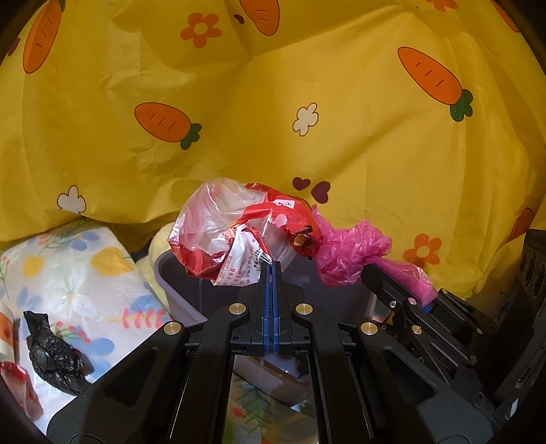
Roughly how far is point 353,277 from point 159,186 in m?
0.45

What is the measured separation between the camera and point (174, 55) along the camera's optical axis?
0.29 meters

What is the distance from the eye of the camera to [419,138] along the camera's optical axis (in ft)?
0.90

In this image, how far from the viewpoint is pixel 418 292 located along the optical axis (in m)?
0.11

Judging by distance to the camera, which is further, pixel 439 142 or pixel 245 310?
pixel 439 142

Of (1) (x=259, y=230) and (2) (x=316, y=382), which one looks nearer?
(2) (x=316, y=382)

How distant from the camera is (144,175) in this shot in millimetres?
394

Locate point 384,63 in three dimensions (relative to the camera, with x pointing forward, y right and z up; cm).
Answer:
(25.1, 20.3, 27.4)

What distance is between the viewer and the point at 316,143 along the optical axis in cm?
37.1

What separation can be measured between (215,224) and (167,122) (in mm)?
372

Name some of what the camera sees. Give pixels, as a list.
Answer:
- red-and-clear plastic bag (239,229)

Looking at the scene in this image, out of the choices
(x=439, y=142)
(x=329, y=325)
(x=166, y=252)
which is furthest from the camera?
(x=439, y=142)

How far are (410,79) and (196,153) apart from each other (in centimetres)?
48.6

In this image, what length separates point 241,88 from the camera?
0.42 m

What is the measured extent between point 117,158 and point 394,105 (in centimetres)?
53.4

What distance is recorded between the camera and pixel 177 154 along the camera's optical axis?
432mm

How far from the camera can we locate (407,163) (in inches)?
11.96

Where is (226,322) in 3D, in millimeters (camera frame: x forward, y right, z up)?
(70, -17, -40)
